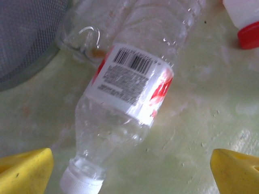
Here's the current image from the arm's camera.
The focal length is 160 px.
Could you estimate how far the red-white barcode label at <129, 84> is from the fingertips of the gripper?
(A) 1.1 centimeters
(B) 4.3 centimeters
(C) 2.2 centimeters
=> (B) 4.3 centimeters
